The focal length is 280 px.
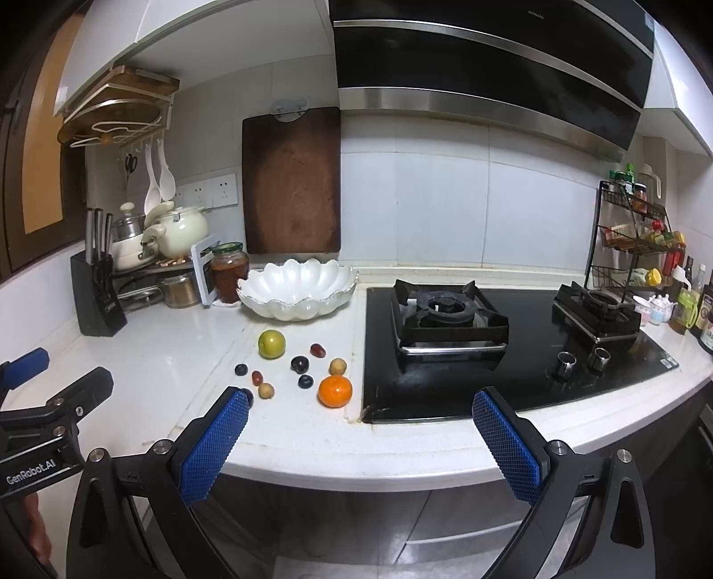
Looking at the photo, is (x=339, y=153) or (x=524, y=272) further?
(x=524, y=272)

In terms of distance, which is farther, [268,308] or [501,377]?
[268,308]

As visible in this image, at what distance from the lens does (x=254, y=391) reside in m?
0.375

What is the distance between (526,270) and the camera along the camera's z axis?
73.6 centimetres

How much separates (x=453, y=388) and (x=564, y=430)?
183 mm

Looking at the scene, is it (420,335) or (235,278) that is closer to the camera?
(420,335)

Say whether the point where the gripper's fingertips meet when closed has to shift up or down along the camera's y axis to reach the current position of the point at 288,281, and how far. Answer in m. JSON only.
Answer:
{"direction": "up", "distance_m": 0.102}

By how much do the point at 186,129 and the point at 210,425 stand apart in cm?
90.1

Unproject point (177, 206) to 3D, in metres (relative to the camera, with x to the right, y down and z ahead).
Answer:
(-0.573, -0.312, 0.683)

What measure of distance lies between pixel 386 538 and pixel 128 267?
35.97 inches

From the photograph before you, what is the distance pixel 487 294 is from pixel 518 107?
501 mm

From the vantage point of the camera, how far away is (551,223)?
0.673 m

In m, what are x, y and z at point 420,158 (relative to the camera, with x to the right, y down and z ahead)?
(0.155, -0.382, 0.629)

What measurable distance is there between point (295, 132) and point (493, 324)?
63.4 cm

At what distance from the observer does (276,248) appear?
0.716 metres

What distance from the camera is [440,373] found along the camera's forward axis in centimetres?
40.2

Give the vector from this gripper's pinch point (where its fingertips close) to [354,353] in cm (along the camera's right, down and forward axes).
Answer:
(-1.2, 4.5, 33.8)

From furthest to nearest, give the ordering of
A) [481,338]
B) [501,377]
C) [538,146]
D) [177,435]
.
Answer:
[538,146] → [481,338] → [501,377] → [177,435]

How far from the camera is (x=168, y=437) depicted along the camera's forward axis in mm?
274

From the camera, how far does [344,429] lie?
12.44 inches

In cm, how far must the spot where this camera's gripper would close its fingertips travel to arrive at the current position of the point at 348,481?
20.2

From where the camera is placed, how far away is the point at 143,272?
0.559 meters

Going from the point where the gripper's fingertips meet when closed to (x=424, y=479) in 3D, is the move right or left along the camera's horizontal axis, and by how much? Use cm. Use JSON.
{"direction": "right", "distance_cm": 6.9}

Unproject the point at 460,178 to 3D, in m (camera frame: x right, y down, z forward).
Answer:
(0.269, -0.340, 0.644)

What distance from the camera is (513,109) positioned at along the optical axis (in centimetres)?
45.1

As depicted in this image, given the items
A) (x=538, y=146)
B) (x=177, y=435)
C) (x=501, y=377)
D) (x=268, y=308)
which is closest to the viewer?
(x=177, y=435)

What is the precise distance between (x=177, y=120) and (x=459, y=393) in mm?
1014
